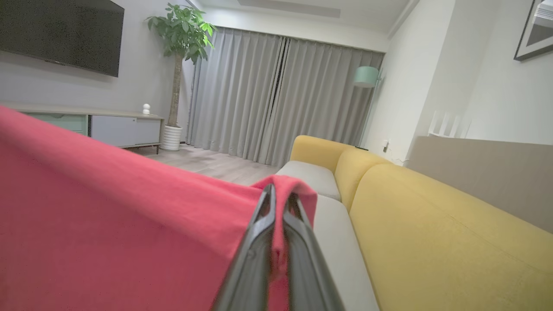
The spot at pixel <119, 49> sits 86.2 in from the camera.
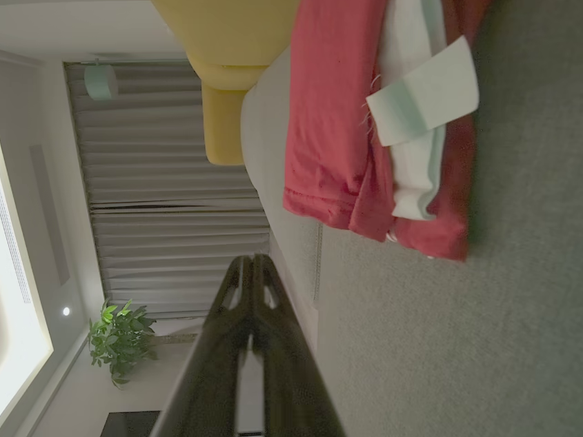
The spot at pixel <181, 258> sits 153.1 in from the camera.
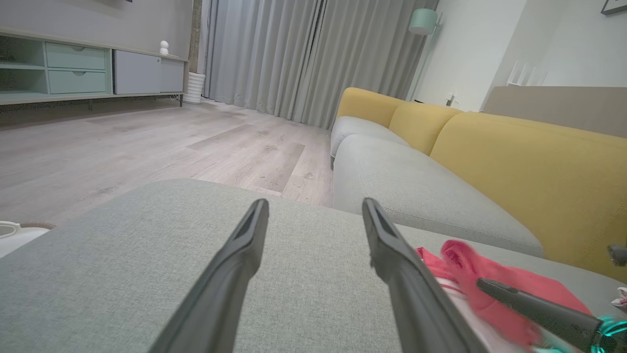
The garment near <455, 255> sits 10.2 in from the camera.
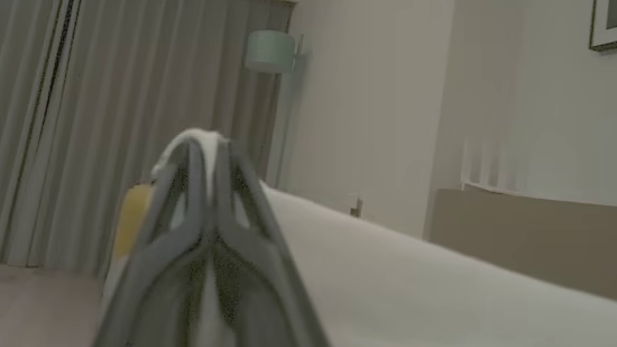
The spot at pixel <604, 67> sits 67.7 in from the camera.
